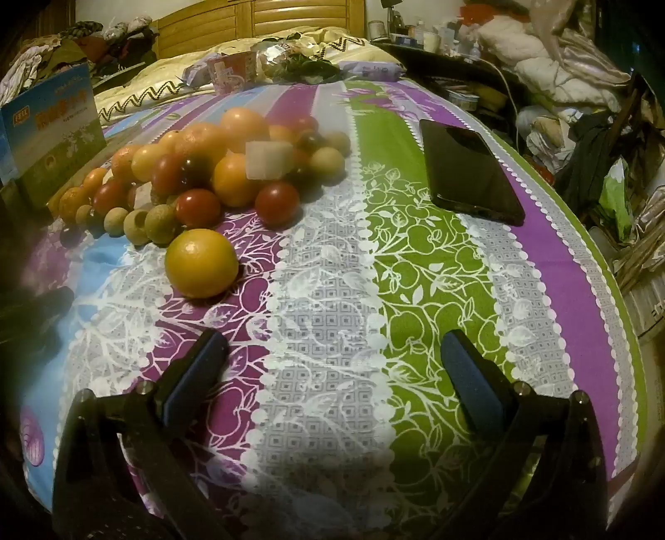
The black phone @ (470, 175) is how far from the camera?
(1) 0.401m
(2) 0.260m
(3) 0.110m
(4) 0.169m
(4) 0.169m
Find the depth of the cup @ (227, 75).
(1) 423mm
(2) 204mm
(1) 423mm
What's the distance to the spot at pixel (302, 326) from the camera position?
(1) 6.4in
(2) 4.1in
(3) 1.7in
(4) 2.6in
(2) 4.1in
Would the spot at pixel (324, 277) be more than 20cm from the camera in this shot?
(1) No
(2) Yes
(1) No
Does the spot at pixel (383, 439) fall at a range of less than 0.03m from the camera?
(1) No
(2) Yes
(1) No
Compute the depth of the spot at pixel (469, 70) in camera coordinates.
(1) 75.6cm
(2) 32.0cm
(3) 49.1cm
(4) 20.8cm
(1) 75.6cm
